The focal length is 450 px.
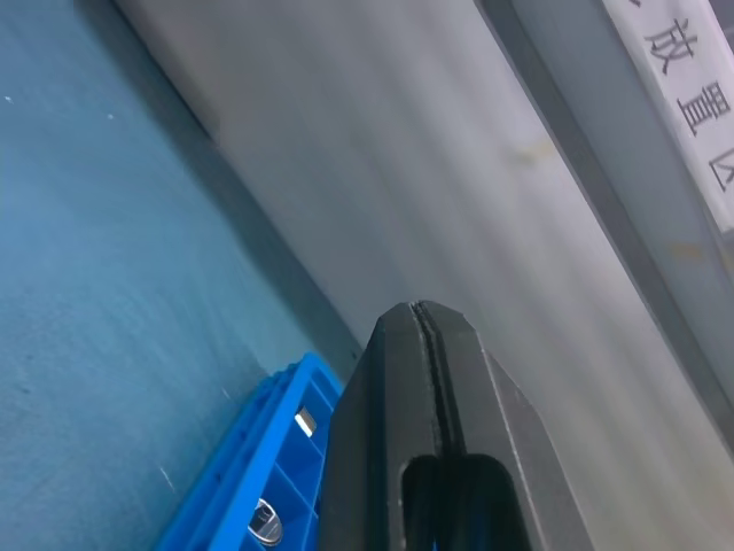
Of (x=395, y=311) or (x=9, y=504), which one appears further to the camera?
(x=9, y=504)

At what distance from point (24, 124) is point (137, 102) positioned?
231mm

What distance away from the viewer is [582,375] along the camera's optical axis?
2.341 feet

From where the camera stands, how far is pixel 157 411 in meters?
0.276

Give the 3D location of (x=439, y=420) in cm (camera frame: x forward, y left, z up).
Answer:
(6.6, -1.0, -2.1)

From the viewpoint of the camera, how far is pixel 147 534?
0.726ft

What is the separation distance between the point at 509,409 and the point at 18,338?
25.1 centimetres

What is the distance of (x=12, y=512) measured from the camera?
6.95 inches

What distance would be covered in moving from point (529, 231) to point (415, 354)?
2.077 ft

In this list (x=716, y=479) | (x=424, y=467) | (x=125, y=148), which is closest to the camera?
(x=424, y=467)

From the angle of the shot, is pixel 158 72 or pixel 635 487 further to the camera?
pixel 635 487

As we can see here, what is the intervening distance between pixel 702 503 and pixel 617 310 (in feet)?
1.295

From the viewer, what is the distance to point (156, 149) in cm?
50.9

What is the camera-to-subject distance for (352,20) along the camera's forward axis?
60.3 cm

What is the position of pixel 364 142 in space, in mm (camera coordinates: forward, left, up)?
(642, 6, 195)

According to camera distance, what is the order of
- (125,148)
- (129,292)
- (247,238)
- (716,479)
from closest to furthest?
(129,292) → (125,148) → (247,238) → (716,479)

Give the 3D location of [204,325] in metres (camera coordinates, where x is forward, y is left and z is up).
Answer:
(0.382, 0.139, -0.039)

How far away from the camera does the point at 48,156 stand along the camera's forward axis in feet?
1.085

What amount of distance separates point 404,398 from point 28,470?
0.206m

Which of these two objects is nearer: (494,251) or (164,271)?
(164,271)

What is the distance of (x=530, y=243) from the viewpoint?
66.5cm

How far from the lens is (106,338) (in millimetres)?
275
